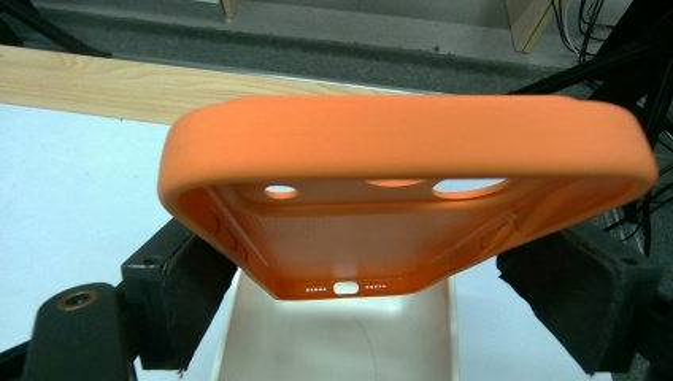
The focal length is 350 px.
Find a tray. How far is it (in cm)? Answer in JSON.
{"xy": [334, 340], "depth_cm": 22.3}
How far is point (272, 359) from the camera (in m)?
0.216
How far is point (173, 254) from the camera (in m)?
0.068
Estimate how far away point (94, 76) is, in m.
0.368
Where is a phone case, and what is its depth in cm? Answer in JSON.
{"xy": [405, 150], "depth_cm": 4.3}
